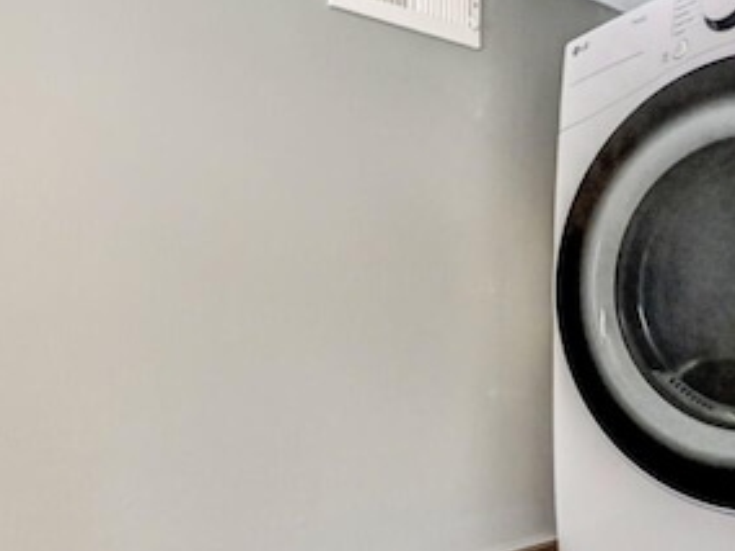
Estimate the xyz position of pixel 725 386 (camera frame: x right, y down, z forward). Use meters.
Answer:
(0.50, 0.16, 0.95)

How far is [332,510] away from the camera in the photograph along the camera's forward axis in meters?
1.14

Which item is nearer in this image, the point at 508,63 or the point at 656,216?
the point at 656,216

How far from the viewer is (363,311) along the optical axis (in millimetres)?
1192

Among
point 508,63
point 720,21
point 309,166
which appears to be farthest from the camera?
point 508,63

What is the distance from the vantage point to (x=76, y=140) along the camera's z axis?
0.97m

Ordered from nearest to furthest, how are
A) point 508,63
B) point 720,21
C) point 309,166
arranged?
point 720,21 < point 309,166 < point 508,63

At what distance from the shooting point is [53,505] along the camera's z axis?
931mm

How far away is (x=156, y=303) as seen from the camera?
1.01m

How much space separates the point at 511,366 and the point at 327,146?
0.55 m

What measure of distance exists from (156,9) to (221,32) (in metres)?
0.09

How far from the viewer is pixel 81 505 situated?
0.95 m

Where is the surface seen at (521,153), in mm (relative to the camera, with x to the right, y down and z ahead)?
(311, -239, 1410)

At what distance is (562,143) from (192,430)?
29.7 inches

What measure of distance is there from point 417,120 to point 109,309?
2.01 feet

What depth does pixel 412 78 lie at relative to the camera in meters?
1.27

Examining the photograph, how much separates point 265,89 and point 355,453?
59cm

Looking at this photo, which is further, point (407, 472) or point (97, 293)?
point (407, 472)

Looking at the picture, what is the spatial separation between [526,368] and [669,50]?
643 millimetres

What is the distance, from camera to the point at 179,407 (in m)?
1.02

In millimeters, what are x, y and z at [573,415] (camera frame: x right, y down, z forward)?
(345, 233, 1148)

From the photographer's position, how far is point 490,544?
1321 mm

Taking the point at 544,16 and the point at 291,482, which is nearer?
the point at 291,482
